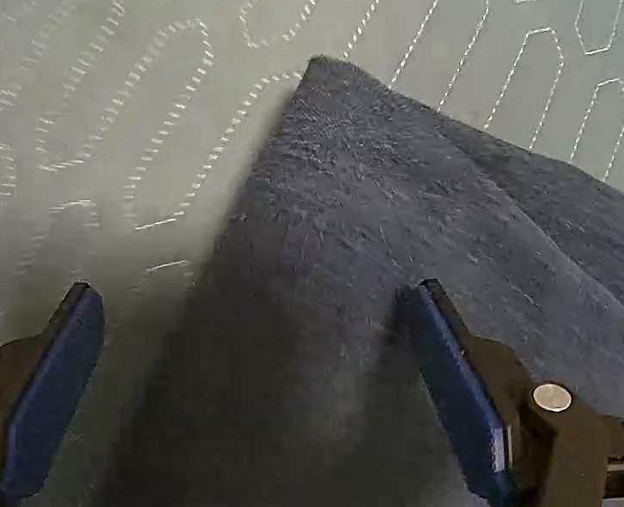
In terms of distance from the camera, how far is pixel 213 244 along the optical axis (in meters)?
0.15

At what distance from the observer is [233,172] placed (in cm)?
15.6

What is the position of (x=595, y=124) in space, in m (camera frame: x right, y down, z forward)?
(0.107, -0.043, 0.171)

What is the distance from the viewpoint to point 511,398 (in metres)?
0.09

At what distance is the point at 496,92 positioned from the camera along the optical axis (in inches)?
6.53

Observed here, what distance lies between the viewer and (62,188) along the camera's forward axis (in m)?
0.15

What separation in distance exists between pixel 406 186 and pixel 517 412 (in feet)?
0.27

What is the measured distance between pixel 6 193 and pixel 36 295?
35 mm

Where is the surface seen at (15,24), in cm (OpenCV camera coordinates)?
(-10.1, -7.5, 14.5)

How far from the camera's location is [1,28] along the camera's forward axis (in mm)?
145

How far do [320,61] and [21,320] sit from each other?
0.417 feet

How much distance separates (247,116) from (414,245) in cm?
6.4

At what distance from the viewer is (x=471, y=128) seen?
0.527 ft

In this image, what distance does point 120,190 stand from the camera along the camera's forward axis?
0.501ft

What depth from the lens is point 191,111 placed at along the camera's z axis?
0.506 feet

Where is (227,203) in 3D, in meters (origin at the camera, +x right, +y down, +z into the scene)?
(-0.025, -0.015, 0.156)
